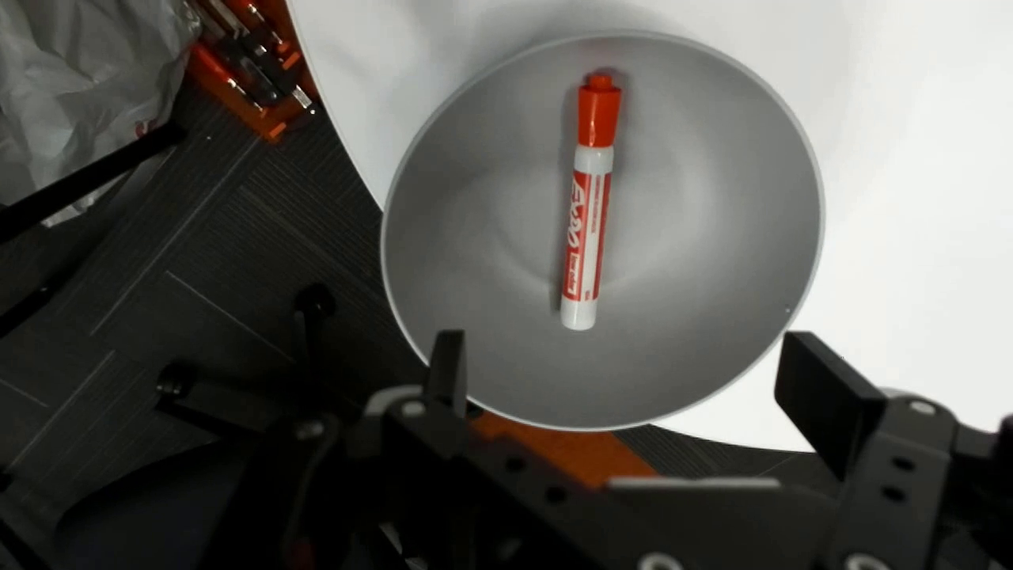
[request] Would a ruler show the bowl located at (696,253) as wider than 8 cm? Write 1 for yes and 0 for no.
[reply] 1
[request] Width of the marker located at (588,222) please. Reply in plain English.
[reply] My estimate is 1.7 cm.
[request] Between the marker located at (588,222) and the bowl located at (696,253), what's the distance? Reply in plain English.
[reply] ~6.1 cm
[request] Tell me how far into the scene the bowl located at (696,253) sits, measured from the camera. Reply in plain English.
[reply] It's 28.6 cm away.
